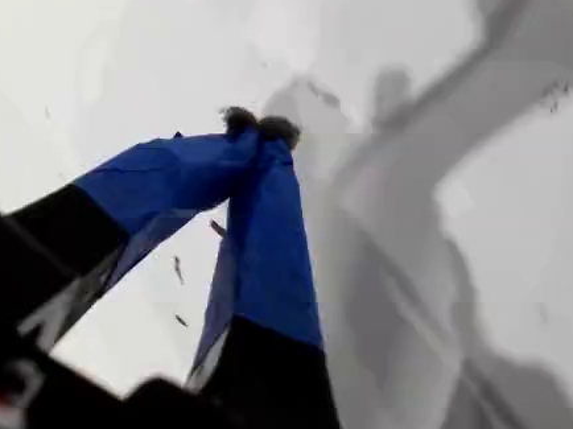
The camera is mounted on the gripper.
> Tell me the distance from the camera to the surface at x=530, y=17.
A: 15.8 centimetres
B: 1.5 centimetres
C: 3.3 centimetres
D: 7.2 centimetres
A
> Quick one: the surface at x=90, y=330 or the surface at x=498, y=15, which is farther out from the camera?
A: the surface at x=90, y=330
B: the surface at x=498, y=15
A
> Which is the more faraway one, the surface at x=250, y=71 or the surface at x=462, y=223?
A: the surface at x=250, y=71
B: the surface at x=462, y=223
A
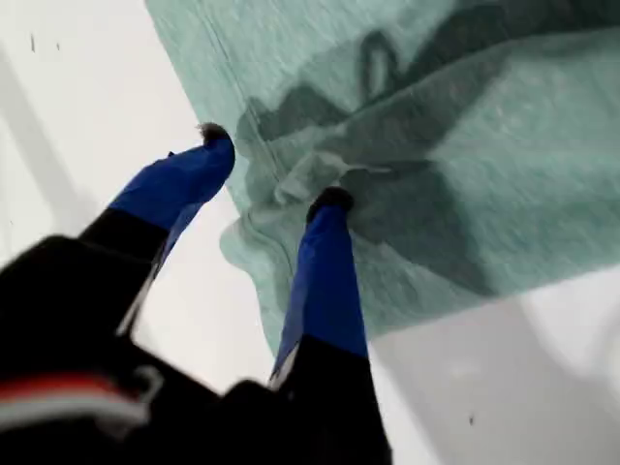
> Tell me the distance from the camera to the surface at x=171, y=90.
A: 37.9 centimetres
B: 17.5 centimetres
C: 25.8 centimetres
D: 55.9 centimetres
B
> Quick one: the surface at x=199, y=316 or the surface at x=563, y=325, which is farther out from the camera?
A: the surface at x=199, y=316
B: the surface at x=563, y=325
A
> Which is the more faraway one, the surface at x=492, y=426 or the surface at x=122, y=47?
A: the surface at x=122, y=47
B: the surface at x=492, y=426
A
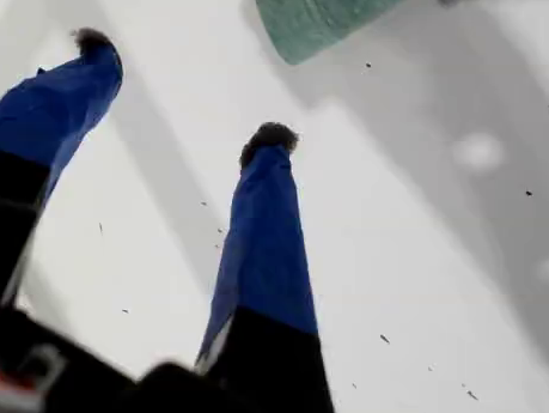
> Tell me the distance from the camera to the surface at x=461, y=334.
A: 21.3 centimetres
B: 13.3 centimetres
A
> Quick one: the surface at x=368, y=251 or the surface at x=505, y=183, which is farther out from the camera?
A: the surface at x=505, y=183
B: the surface at x=368, y=251
B
> Which is the more faraway one, the surface at x=182, y=205 or the surface at x=41, y=283?
A: the surface at x=182, y=205
B: the surface at x=41, y=283
B
